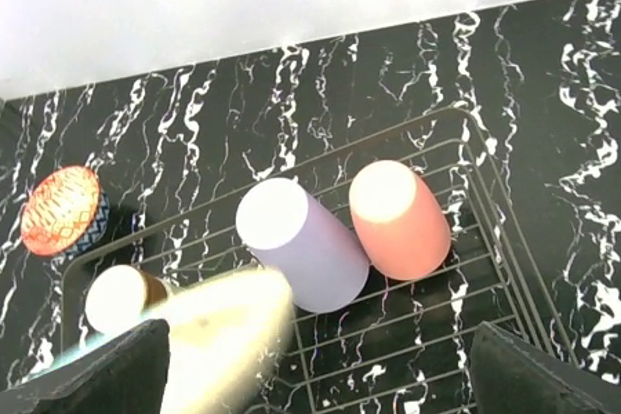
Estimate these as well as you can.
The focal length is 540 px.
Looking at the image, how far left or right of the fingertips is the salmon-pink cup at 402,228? right 6.5 cm
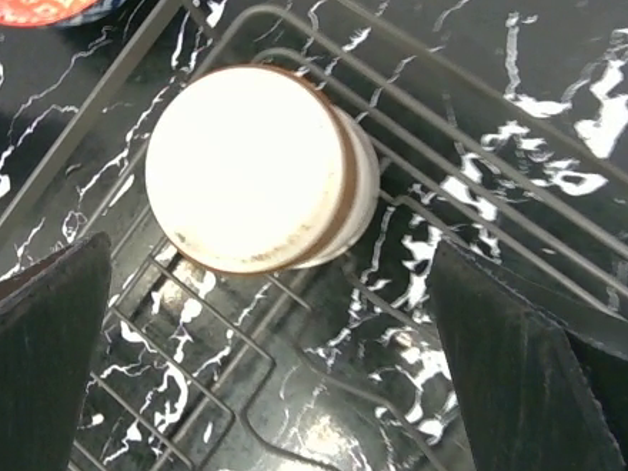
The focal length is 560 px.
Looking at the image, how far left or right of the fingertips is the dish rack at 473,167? right 9.8 cm
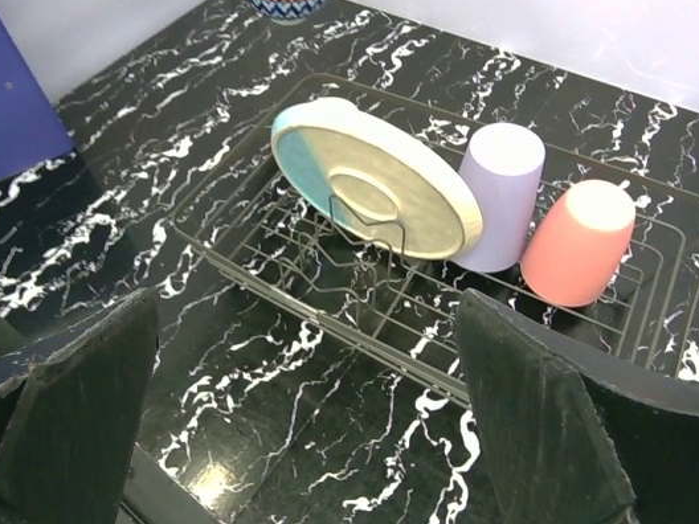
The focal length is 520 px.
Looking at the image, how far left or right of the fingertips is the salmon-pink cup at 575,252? right 22.2 cm
